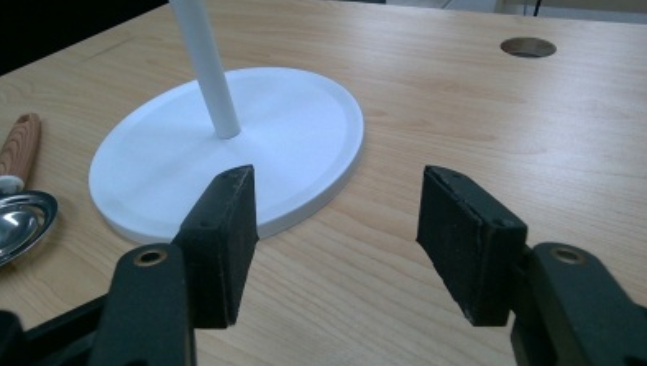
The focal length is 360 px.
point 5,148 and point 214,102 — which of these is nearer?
point 214,102

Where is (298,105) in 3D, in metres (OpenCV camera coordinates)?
(-0.021, -0.063, 0.290)

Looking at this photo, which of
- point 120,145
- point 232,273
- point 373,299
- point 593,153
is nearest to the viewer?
point 232,273

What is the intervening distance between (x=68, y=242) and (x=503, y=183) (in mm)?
276

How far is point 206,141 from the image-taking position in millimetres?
267

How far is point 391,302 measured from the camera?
0.173m

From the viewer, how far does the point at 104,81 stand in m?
0.388

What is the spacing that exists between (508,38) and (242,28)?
316mm

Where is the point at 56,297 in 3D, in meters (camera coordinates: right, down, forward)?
(-0.147, 0.064, 0.192)

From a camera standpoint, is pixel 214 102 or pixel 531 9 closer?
pixel 214 102

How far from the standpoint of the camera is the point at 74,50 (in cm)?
47.9

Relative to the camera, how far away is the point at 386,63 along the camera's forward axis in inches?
13.87

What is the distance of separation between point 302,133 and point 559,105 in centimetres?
19.9

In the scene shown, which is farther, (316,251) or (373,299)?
(316,251)

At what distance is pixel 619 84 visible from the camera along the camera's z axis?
0.290 metres

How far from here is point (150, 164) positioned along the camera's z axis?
0.832 feet

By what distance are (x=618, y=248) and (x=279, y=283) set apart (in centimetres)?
17.5

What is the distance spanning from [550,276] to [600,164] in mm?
211

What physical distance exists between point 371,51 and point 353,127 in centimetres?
15.2

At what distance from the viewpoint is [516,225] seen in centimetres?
7.5

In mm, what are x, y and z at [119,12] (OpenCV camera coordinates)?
(-670, -560, 1147)

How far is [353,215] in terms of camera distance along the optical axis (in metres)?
0.215

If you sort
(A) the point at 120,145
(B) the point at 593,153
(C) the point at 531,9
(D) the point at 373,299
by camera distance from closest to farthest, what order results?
(D) the point at 373,299 < (B) the point at 593,153 < (A) the point at 120,145 < (C) the point at 531,9
